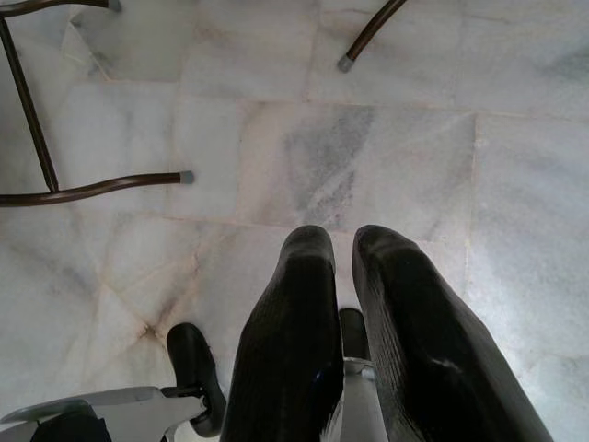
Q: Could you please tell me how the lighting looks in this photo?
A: Rather dim, brighter at the right.
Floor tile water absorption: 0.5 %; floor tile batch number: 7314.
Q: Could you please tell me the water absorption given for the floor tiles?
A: 0.5 %
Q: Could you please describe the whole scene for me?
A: The camera looks down at a floor of pale, veined stone tiles. Two long, dark, shiny gripper fingers reach in from the bottom, with black and silver parts beside and between them. Curved brown metal legs with grey end caps stand near the top and left edges.
Q: So how far away from us is point (294, 120) in this picture, in cm? Number only.
A: 72.8
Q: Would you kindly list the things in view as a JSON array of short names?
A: ["pale marble-tiled floor", "two dark gripper fingers", "brown metal legs with grey end caps", "black and silver parts at the bottom"]
